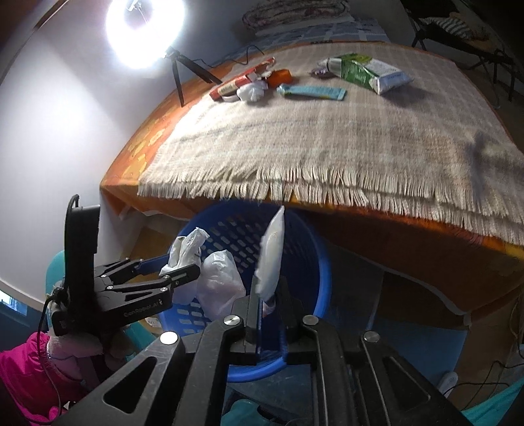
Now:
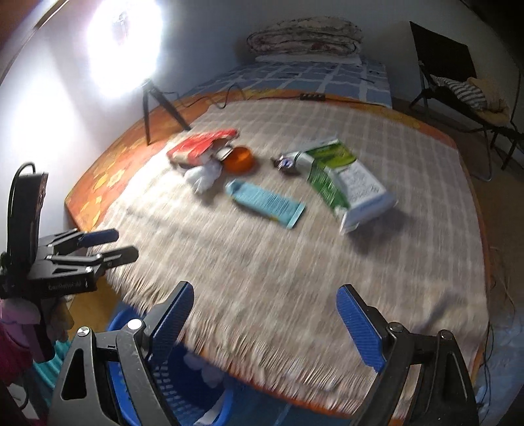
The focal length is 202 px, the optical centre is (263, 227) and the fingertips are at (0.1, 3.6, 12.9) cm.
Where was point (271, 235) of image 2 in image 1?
[327, 105]
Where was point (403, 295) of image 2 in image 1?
[447, 128]
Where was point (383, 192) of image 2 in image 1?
[400, 71]
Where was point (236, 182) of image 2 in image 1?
[285, 85]
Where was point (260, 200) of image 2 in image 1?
[309, 89]
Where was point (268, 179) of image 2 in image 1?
[309, 83]
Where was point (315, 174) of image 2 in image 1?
[346, 69]
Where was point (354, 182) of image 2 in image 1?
[376, 68]
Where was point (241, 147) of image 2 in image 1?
[280, 70]
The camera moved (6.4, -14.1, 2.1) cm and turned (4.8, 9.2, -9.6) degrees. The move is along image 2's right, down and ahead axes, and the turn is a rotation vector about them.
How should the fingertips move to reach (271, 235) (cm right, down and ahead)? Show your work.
Same point in image 1: (327, 105)
Lens distortion: too large to triangulate
Estimated depth ≈ 23.5 cm
Right of the camera = (x − centre x) × depth ÷ focal length = (271 − 263) × 23.5 ÷ 202 = 0.9 cm
Down from the camera = (y − centre y) × depth ÷ focal length = (235 − 227) × 23.5 ÷ 202 = 0.9 cm
From the fingertips = (right, down, depth) − fingertips = (0.9, 0.9, 23.5) − (0.1, 3.6, 12.9) = (0.8, -2.7, 10.6) cm
Would closing now pinch that exact spot? no
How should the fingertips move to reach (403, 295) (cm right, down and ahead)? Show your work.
Same point in image 1: (447, 128)
Lens distortion: too large to triangulate
Estimated depth ≈ 16.7 cm
Right of the camera ≈ 14.8 cm
Down from the camera ≈ 7.1 cm
From the fingertips = (right, down, depth) − fingertips = (14.8, 7.1, 16.7) − (0.1, 3.6, 12.9) = (14.7, 3.5, 3.8) cm
Would closing now pinch that exact spot? no
